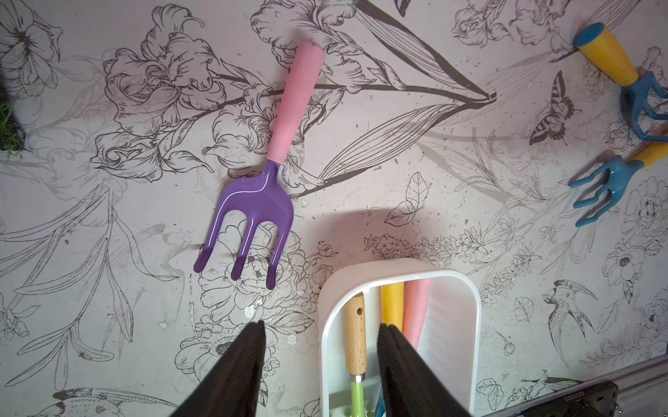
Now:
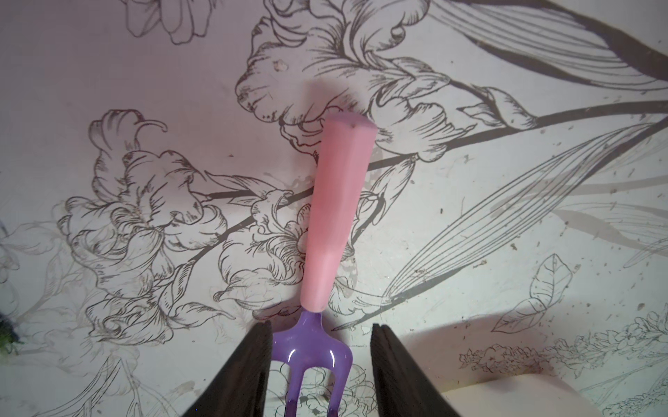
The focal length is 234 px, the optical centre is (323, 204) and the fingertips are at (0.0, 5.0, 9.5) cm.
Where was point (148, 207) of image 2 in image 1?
[175, 71]
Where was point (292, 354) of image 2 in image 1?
[252, 204]
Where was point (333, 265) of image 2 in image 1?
[292, 133]
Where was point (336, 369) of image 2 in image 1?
[282, 226]
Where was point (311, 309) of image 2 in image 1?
[273, 159]
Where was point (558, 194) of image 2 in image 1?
[418, 133]
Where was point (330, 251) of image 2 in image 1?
[291, 123]
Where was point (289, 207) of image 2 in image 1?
[268, 97]
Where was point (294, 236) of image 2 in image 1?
[268, 118]
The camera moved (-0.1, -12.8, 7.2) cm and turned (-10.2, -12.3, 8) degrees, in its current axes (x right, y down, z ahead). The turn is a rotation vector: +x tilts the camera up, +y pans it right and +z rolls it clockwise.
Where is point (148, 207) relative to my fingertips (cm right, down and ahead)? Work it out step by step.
In image 1: (175, 71)
Lens distortion: small, but non-square pixels can throw off triangulation
Depth by eye: about 13.0 cm
Right of the camera = (x - centre x) * depth / focal length = (148 - 323) * 13.0 / 234 = -9.7 cm
Down from the camera = (y - centre y) * depth / focal length = (207 - 204) * 13.0 / 234 = 0.2 cm
From the fingertips = (right, down, depth) - fingertips = (-9.7, 0.2, 13.0) - (0.0, 5.0, 9.5) = (-9.7, -4.8, 3.5) cm
Would closing now pinch that exact spot? no
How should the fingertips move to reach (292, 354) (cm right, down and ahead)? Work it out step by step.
In image 1: (252, 204)
Lens distortion: small
Without the rotation = (252, 204) rotated by (10.2, 12.3, -8) degrees = (301, 169)
Disparity in y = 169 - 354 = -185 px
Pixels from centre = 169 - 204 = -35 px
Depth = (focal length * move down - pixels from centre * move ahead) / disparity = (234 * (-12.8) - (-35) * 7.2) / (-185) = (-2995.2 - (-252)) / (-185) = -2743.2 / (-185) = 14.8 cm
Right of the camera: about -1.9 cm
Down from the camera: about 8.8 cm
From the fingertips = (right, down, depth) - fingertips = (-1.9, 8.8, 14.8) - (0.0, 5.0, 9.5) = (-1.9, 3.8, 5.3) cm
Would closing now pinch that exact spot? no
